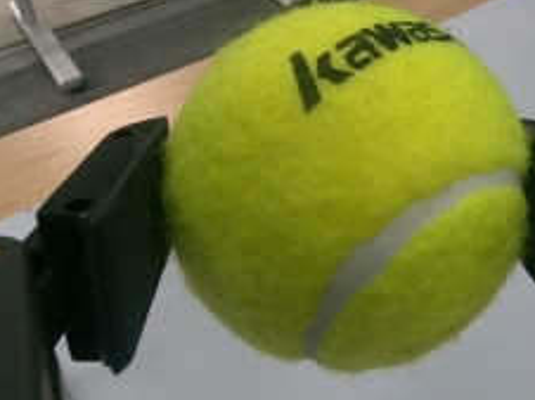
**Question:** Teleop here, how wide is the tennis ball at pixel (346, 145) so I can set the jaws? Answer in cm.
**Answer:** 5.2 cm

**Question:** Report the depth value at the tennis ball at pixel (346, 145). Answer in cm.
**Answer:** 6.2 cm

